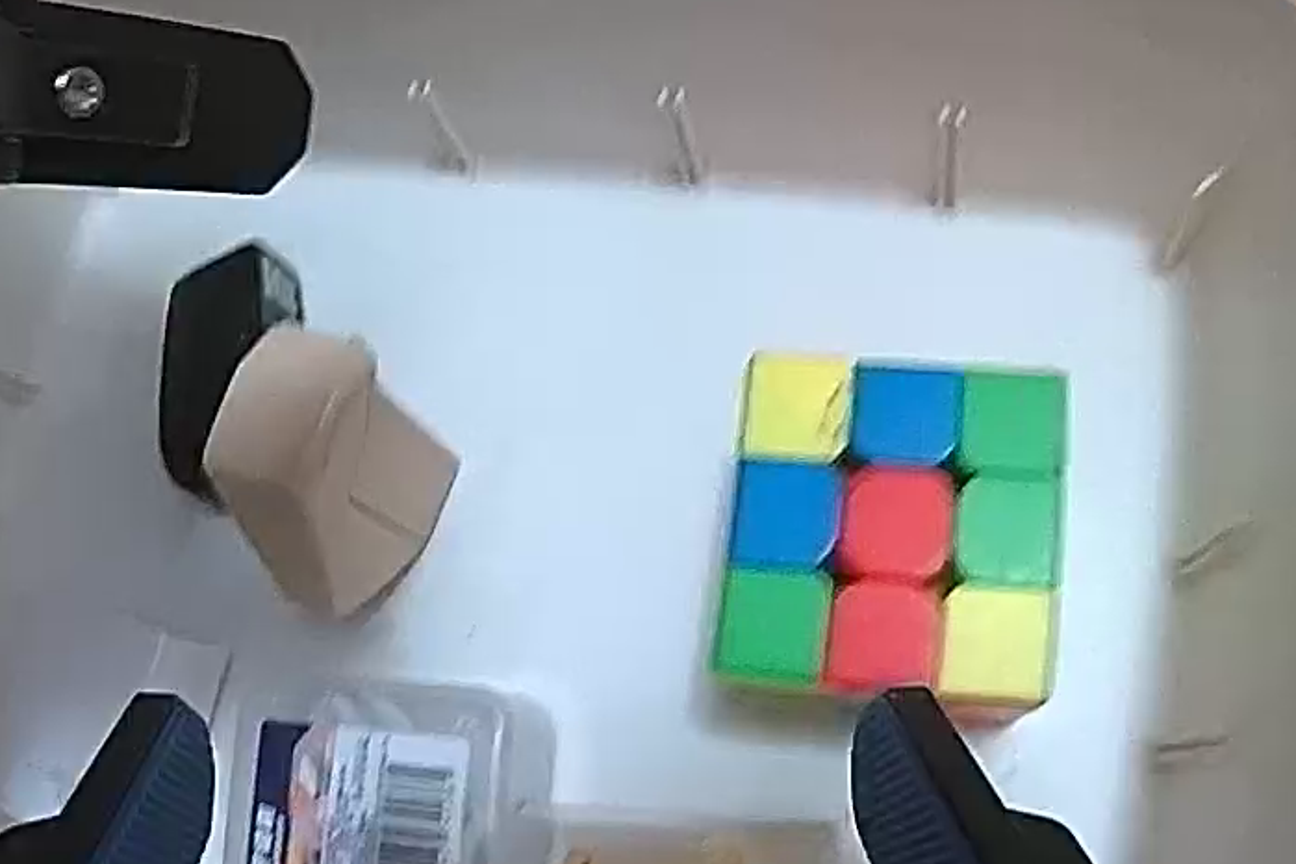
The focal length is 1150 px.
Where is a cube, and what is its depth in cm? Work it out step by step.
Location: (772, 620)
Edge pixels: (765, 687), (778, 569)
Apparent size = √((778 - 765)² + (687 - 569)²) = 119 px
Real size ≈ 1.8 cm
Distance = focal length × real size / apparent size = 1150 × 1.8 / 119 = 17.4 cm
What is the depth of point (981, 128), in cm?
20.7
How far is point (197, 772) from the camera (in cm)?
10.1
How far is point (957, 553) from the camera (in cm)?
16.4
